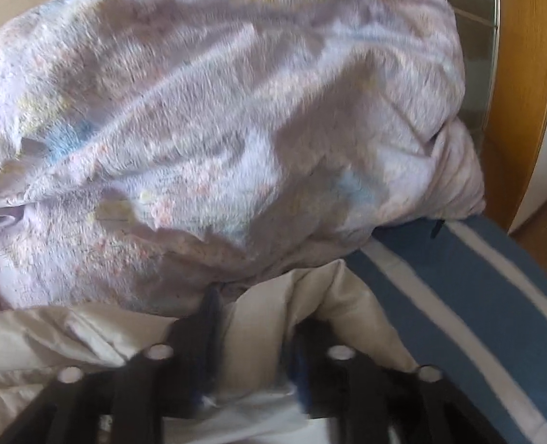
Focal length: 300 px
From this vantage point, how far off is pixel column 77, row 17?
12.4cm
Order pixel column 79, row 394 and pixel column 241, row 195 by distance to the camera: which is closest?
Pixel column 79, row 394
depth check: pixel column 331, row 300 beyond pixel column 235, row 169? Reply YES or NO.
NO
